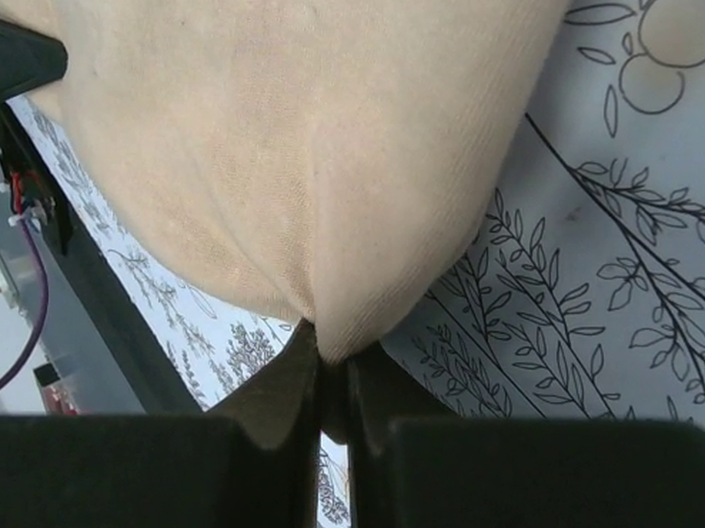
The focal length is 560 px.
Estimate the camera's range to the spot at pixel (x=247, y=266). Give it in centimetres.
Around 14.6 cm.

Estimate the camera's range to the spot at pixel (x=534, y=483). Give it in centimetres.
Around 3.2 cm.

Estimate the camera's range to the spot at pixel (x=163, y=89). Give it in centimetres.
Around 15.4 cm.

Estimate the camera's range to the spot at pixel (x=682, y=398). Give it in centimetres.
Around 9.1 cm.

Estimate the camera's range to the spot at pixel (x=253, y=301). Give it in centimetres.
Around 14.9 cm.

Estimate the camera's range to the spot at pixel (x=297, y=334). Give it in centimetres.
Around 12.0 cm.

